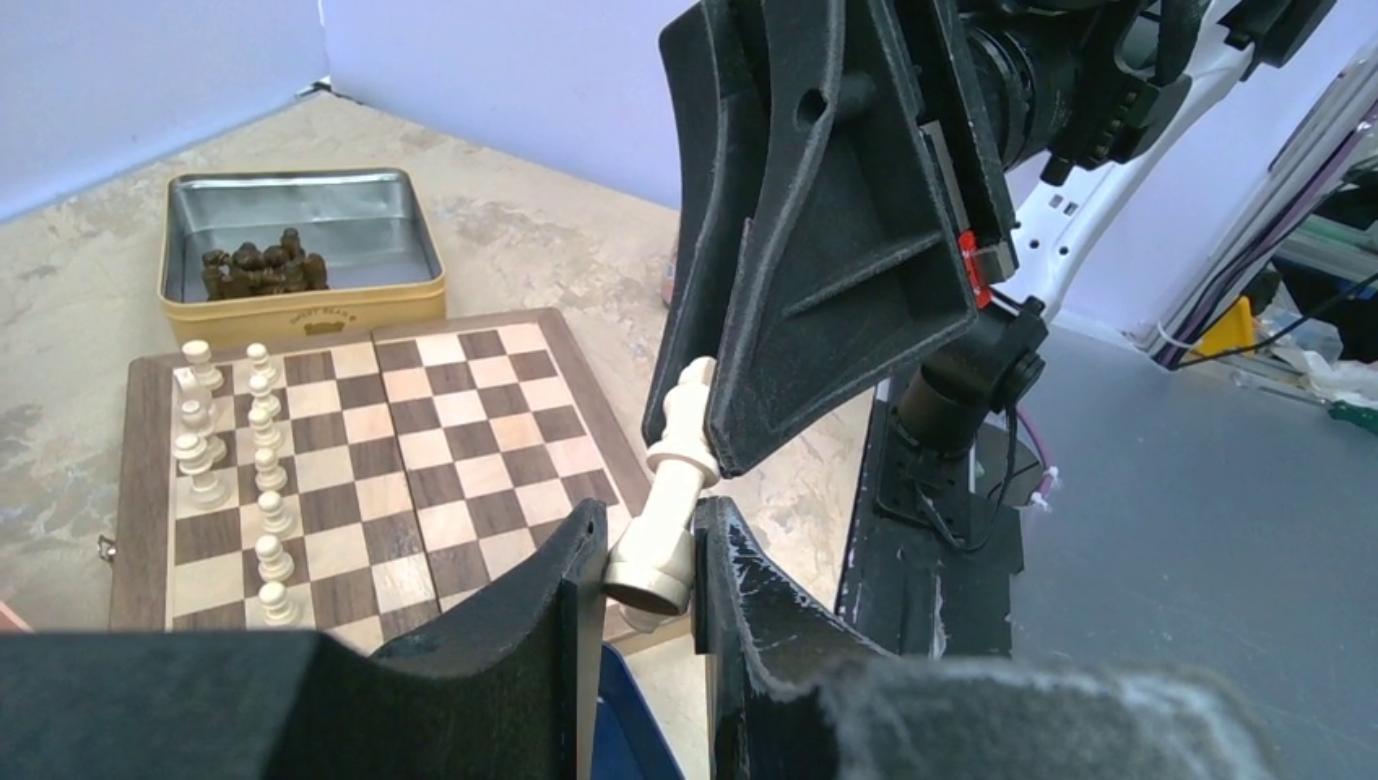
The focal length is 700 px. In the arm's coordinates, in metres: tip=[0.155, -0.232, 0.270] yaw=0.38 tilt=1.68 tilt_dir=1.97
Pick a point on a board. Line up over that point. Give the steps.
Board: at (447, 423)
Spot straight below the gripper: (662, 514)
Gap right in the picture ≈ -0.118 m
Gap up in the picture ≈ 0.240 m
Picture right, in the arm's axes = (cos(yaw), sin(yaw)) = (cos(0.38), sin(0.38)) = (0.929, 0.371)
Picture up, in the arm's axes = (-sin(yaw), cos(yaw)) = (-0.371, 0.929)
Move = gap right * picture right + gap up * picture up = -0.118 * (0.929, 0.371) + 0.240 * (-0.371, 0.929) = (-0.199, 0.179) m
Target = tip + move = (0.155, -0.232) + (-0.199, 0.179) = (-0.044, -0.053) m
Length of the move = sqrt((-0.199)^2 + 0.179^2) = 0.268 m
Already lined up (within 0.02 m)? 0.268 >= 0.02, so no
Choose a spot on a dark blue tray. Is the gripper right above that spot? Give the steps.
Dark blue tray: at (634, 740)
Spot straight below the gripper: (662, 514)
Gap right in the picture ≈ 0.020 m, after correcting for the viewing angle (in raw pixels, the point is left of the landing spot)
Gap up in the picture ≈ 0.049 m, after correcting for the viewing angle (in raw pixels, the point is below the landing spot)
Picture right, in the arm's axes = (cos(yaw), sin(yaw)) = (cos(0.38), sin(0.38)) = (0.929, 0.371)
Picture up, in the arm's axes = (-sin(yaw), cos(yaw)) = (-0.371, 0.929)
Move = gap right * picture right + gap up * picture up = 0.020 * (0.929, 0.371) + 0.049 * (-0.371, 0.929) = (0.000, 0.053) m
Target = tip + move = (0.155, -0.232) + (0.000, 0.053) = (0.155, -0.179) m
Length of the move = sqrt(0.000^2 + 0.053^2) = 0.053 m
Lined up (within 0.02 m)? 0.053 >= 0.02, so no
